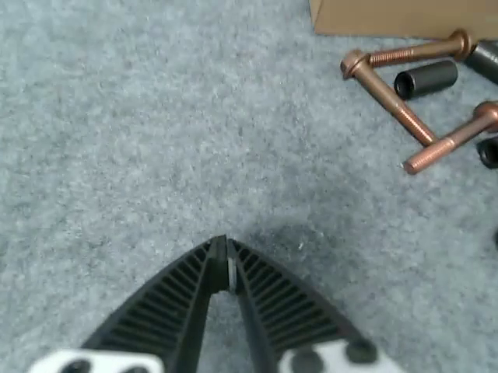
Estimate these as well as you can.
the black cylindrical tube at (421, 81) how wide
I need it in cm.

About 1.7 cm across.

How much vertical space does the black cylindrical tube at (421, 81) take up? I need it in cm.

It's 1.8 cm tall.

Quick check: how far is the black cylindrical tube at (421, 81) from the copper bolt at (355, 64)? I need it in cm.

About 4.0 cm, straight-line.

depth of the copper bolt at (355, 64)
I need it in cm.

Depth: 21.9 cm.

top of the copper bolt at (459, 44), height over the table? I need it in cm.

It reaches 1.6 cm.

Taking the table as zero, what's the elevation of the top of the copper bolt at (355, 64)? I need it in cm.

Its top is 1.5 cm up.

